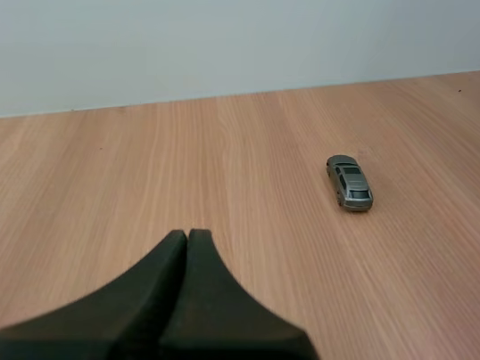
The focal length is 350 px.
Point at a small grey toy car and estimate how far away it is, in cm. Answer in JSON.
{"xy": [350, 184], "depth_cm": 29.1}
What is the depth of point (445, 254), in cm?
25.3
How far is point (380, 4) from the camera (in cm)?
43.4
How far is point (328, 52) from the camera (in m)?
0.465
